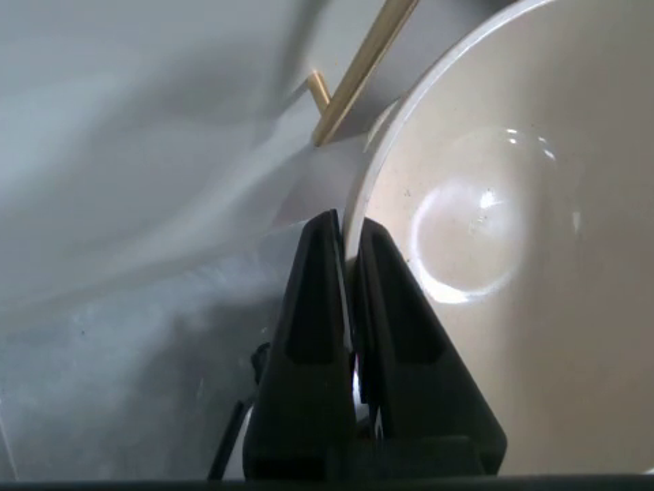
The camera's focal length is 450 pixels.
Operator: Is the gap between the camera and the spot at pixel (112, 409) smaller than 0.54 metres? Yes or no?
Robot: No
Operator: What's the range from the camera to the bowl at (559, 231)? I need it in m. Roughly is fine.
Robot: Approximately 0.18 metres.
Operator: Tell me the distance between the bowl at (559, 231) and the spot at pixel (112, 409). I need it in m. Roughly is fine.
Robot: Roughly 0.71 metres in a straight line.
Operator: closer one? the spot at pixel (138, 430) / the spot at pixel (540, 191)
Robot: The closer one is the spot at pixel (540, 191).
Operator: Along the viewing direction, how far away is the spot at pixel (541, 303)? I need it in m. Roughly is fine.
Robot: 0.18 metres from the camera.
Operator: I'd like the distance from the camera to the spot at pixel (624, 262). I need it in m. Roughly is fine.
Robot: I'd estimate 0.18 metres.
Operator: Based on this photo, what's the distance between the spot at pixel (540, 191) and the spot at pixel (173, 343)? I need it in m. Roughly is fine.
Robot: 0.67 metres
